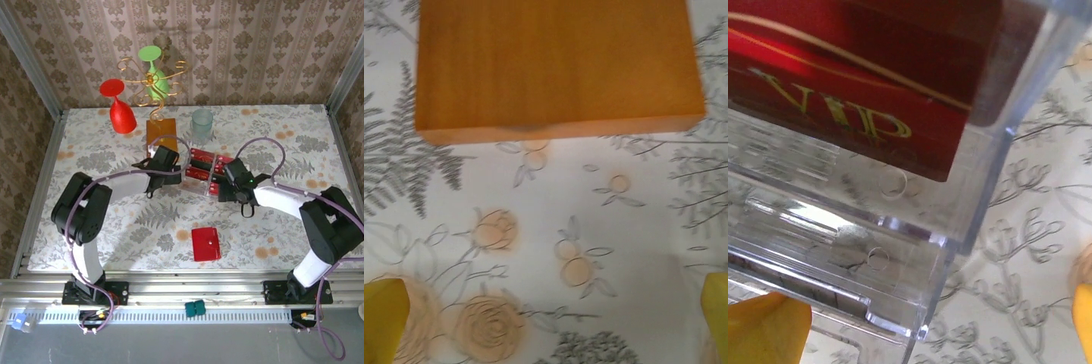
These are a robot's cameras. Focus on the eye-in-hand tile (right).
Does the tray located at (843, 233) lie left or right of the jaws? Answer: Left.
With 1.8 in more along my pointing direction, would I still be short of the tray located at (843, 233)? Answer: No.
